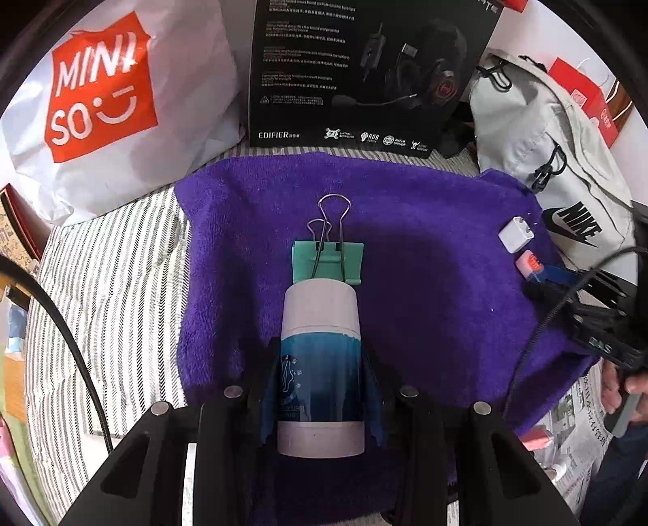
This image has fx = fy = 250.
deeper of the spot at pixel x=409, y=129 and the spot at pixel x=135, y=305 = the spot at pixel x=409, y=129
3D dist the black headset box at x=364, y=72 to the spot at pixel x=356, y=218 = 13 centimeters
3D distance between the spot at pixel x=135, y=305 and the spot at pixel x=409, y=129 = 29 centimeters
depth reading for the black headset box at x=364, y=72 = 15 centimeters
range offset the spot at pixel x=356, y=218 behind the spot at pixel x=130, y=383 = 7 centimeters
